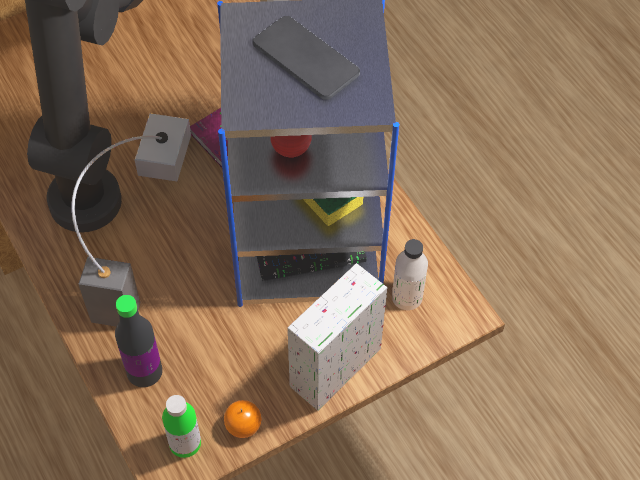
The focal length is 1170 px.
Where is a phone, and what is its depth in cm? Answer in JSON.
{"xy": [306, 57], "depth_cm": 167.1}
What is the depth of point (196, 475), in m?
1.854
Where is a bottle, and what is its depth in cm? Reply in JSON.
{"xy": [410, 276], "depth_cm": 192.0}
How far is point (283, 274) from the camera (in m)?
2.026
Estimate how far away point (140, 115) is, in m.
2.244
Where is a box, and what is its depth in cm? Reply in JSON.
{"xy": [336, 336], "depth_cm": 175.5}
